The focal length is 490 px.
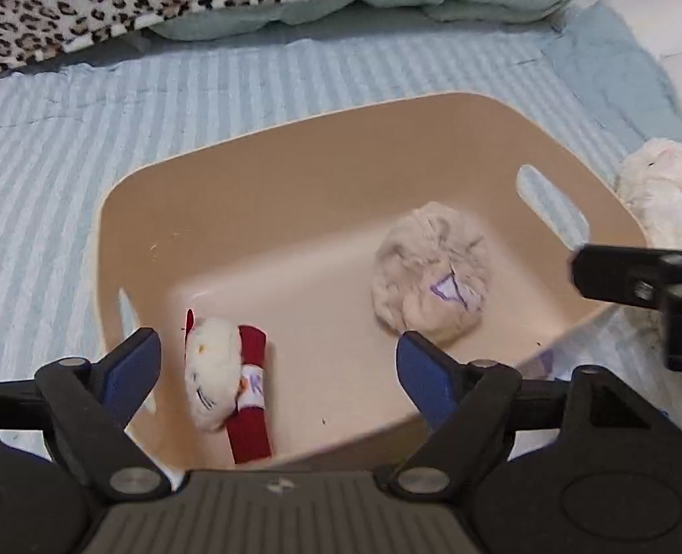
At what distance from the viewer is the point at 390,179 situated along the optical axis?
370 mm

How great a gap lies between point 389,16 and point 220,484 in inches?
28.97

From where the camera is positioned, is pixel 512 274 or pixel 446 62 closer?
pixel 512 274

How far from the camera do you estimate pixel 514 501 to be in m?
0.059

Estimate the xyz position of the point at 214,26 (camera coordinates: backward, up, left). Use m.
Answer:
(-0.568, 0.328, 0.162)

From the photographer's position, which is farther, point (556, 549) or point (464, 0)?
point (464, 0)

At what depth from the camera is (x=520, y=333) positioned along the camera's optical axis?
345mm

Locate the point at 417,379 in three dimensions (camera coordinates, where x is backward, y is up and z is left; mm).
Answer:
(-136, -29, -22)

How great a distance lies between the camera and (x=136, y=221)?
29.0 cm

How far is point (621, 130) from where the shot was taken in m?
0.518

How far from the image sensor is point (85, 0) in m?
0.473

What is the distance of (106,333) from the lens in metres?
0.208

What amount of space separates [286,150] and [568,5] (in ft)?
2.144

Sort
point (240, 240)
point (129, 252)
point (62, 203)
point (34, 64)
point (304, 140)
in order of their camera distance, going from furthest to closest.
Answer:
point (34, 64)
point (62, 203)
point (240, 240)
point (304, 140)
point (129, 252)

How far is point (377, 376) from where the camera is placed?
32.4cm

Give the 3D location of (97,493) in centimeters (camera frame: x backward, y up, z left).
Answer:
(-5.9, -3.2, 3.3)

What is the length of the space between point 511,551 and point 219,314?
1.031ft

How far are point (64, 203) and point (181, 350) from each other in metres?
0.194

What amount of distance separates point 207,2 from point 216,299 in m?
0.402

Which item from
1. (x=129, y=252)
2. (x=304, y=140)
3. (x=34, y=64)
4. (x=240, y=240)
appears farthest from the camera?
(x=34, y=64)

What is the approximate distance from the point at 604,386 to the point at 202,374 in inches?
9.14

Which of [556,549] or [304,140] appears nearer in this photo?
[556,549]

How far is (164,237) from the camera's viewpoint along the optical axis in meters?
0.318
